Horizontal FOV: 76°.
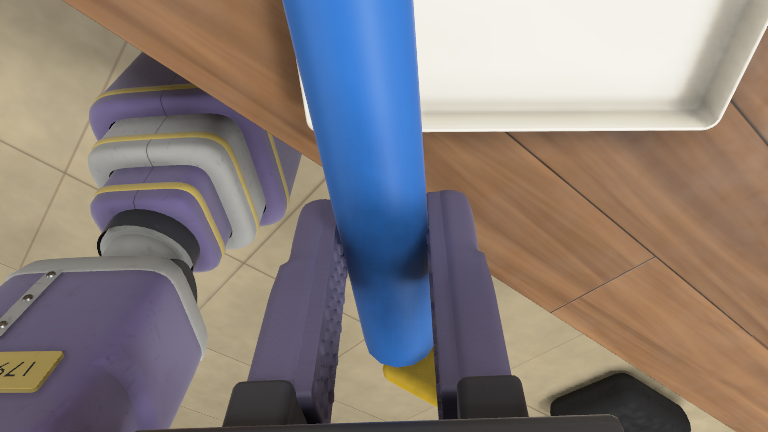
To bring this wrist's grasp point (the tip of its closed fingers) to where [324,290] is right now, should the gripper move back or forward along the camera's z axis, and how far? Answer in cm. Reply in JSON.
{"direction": "back", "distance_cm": 2.8}

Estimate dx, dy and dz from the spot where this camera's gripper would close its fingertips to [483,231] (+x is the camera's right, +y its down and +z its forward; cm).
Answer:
(9.6, 1.4, 34.8)

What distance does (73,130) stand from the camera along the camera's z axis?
1.353 metres

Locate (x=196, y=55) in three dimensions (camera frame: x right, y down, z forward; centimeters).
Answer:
(-14.0, -12.0, 36.6)

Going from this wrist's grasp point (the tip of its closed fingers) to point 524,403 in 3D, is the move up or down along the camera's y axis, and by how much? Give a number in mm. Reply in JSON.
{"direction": "down", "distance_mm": 29}

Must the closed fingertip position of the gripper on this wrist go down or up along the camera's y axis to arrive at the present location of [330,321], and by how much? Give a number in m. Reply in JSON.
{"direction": "down", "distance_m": 0.021}

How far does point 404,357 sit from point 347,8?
9.8 cm

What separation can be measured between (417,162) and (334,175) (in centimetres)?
1.7

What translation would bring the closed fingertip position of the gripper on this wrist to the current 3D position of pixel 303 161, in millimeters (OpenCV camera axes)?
(-229, -155, 1262)

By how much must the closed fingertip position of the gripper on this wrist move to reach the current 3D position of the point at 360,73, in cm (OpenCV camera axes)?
(-0.5, -2.4, -4.9)

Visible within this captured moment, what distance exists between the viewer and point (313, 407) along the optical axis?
8.7cm

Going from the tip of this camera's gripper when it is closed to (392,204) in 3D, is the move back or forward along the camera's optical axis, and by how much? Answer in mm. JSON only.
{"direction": "back", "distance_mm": 29}

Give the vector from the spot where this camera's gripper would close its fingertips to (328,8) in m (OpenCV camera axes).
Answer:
(-0.009, -0.032, -0.057)

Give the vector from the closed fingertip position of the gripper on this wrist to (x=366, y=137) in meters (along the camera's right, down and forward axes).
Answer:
(-0.004, -0.015, -0.041)

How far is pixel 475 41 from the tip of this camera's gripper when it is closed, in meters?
0.258

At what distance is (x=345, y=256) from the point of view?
0.121 meters

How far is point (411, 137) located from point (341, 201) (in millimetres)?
21

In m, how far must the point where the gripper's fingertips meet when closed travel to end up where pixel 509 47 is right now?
0.265

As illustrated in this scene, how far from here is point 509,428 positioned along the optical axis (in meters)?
0.065

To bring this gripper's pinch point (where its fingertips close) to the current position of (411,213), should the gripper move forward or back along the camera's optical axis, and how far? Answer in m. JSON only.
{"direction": "back", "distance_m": 0.025}
